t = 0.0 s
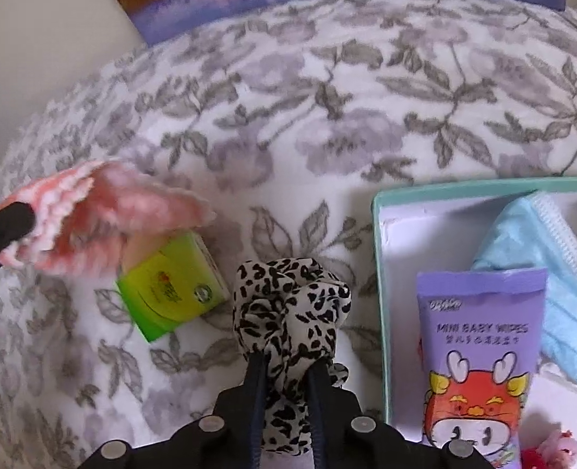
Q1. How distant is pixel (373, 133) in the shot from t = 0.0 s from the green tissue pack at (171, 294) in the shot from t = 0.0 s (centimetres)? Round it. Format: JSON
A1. {"result_cm": 17}

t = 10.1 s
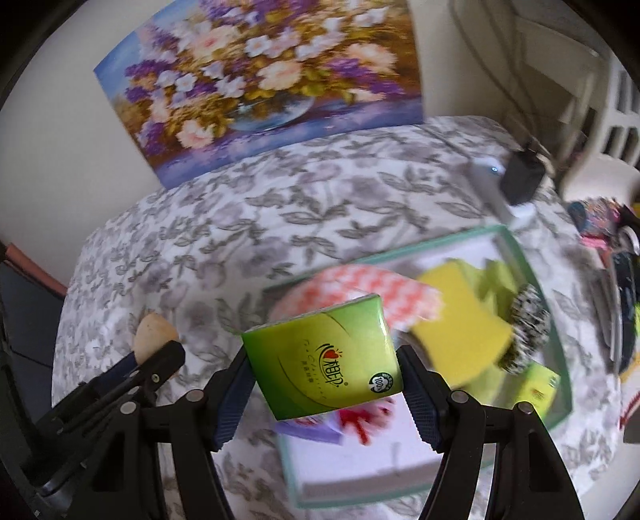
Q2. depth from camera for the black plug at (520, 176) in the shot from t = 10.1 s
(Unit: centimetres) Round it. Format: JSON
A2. {"result_cm": 19}

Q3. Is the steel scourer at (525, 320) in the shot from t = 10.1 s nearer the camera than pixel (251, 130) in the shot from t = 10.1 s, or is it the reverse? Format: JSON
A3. {"result": "steel scourer at (525, 320) in the shot from t = 10.1 s"}

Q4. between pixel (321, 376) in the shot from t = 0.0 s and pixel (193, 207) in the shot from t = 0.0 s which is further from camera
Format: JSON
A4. {"result": "pixel (193, 207) in the shot from t = 0.0 s"}

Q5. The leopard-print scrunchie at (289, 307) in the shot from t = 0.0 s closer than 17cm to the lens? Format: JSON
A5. {"result": true}

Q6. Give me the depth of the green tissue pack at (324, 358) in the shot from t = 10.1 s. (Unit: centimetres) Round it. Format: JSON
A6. {"result_cm": 10}

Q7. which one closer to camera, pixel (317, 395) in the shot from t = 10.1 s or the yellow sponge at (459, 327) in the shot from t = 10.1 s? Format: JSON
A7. {"result": "pixel (317, 395) in the shot from t = 10.1 s"}

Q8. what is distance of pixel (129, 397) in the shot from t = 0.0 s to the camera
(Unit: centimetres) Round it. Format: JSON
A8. {"result_cm": 19}

